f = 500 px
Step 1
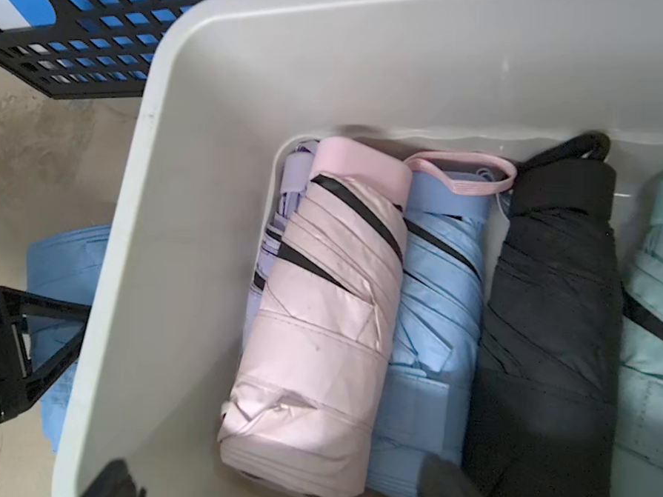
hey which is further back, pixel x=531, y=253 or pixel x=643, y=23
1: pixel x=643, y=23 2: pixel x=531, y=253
2

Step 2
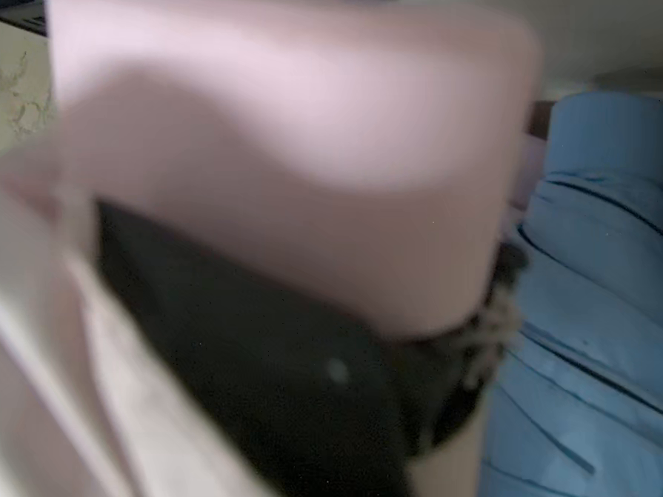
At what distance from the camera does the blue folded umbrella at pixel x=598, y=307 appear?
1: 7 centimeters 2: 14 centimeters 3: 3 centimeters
2

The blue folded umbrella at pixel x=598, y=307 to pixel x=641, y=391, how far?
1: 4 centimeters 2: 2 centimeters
2

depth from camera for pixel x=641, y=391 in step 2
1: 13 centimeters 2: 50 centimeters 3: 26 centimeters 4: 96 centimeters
1

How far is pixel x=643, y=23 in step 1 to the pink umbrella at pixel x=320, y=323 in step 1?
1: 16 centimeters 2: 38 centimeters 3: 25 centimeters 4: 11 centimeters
1

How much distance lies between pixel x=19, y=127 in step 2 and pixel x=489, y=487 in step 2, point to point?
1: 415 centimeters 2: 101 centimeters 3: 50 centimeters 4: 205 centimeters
3

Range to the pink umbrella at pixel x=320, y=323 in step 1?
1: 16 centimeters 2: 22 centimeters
2

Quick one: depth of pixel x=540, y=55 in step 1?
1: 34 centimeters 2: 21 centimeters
2

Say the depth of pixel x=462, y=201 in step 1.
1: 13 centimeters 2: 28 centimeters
2

